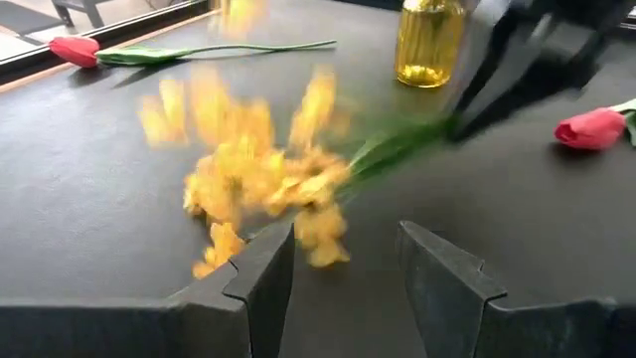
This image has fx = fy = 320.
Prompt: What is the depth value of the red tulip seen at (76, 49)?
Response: About 36.7 centimeters.

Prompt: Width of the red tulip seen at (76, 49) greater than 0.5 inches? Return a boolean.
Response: true

